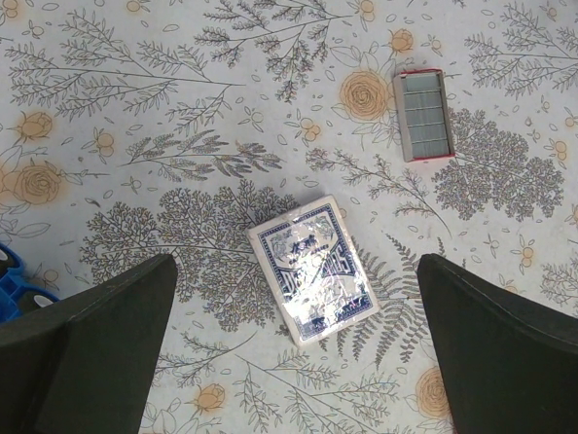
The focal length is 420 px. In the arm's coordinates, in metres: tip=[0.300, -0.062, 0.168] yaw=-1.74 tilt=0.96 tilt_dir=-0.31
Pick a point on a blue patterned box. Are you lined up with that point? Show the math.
Blue patterned box: at (302, 243)
Where the gripper would land if it went straight down: (261, 246)
Offset right in the picture ≈ 0.028 m
Offset up in the picture ≈ 0.002 m
Picture right, in the arm's axes = (cos(yaw), sin(yaw)) = (cos(-1.74), sin(-1.74)) = (-0.168, -0.986)
Picture up, in the arm's axes = (-sin(yaw), cos(yaw)) = (0.986, -0.168)
Move = offset right · picture right + offset up · picture up = 0.028 · (-0.168, -0.986) + 0.002 · (0.986, -0.168) = (-0.003, -0.028) m
Target = tip + move = (0.300, -0.062) + (-0.003, -0.028) = (0.297, -0.090) m
Distance to move = √((-0.003)² + (-0.028)²) = 0.028 m
Lined up (within 0.02 m)? 0.028 ≥ 0.02, so no
